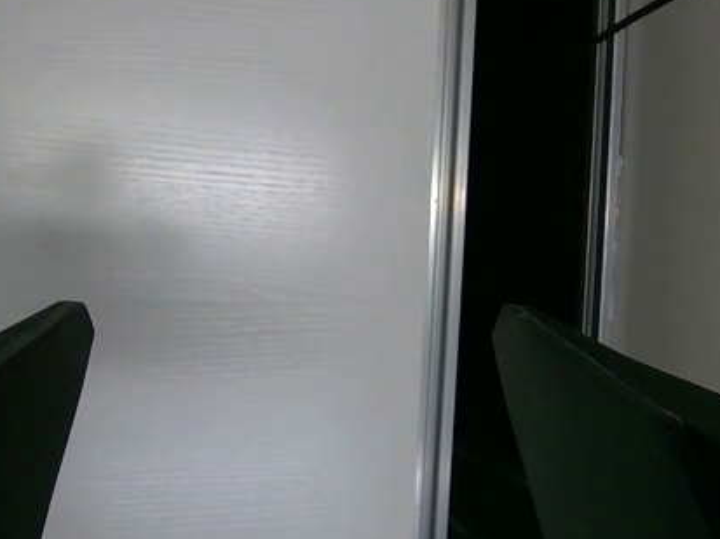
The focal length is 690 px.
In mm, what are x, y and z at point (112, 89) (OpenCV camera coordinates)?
(-142, -103, 376)

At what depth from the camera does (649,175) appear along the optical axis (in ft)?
1.875

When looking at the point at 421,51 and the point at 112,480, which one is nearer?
the point at 112,480

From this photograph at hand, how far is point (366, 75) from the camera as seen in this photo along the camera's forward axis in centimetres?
43.5

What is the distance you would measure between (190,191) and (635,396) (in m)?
0.343

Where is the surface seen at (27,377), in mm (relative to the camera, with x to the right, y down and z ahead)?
(-58, 19, 115)

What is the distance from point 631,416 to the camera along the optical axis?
0.296 ft

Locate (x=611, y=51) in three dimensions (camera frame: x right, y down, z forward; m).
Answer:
(0.206, -0.180, 0.571)

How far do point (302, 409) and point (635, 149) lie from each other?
0.351 meters

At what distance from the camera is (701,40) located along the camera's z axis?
525mm

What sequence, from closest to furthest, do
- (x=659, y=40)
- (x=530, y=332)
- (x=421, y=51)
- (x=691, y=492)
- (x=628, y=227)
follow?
(x=691, y=492), (x=530, y=332), (x=421, y=51), (x=659, y=40), (x=628, y=227)

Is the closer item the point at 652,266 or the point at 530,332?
the point at 530,332

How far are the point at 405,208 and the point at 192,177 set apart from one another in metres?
0.142

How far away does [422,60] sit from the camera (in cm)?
44.9

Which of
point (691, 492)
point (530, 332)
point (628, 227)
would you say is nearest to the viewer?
point (691, 492)

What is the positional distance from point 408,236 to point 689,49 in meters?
0.274

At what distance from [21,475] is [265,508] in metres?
0.353

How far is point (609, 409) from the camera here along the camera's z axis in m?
0.097

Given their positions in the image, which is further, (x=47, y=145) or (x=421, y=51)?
(x=421, y=51)

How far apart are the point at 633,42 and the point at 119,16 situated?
16.49 inches

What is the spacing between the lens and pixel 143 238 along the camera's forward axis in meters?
0.394

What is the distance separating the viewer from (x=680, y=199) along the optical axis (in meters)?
0.550

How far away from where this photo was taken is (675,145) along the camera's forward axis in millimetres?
549
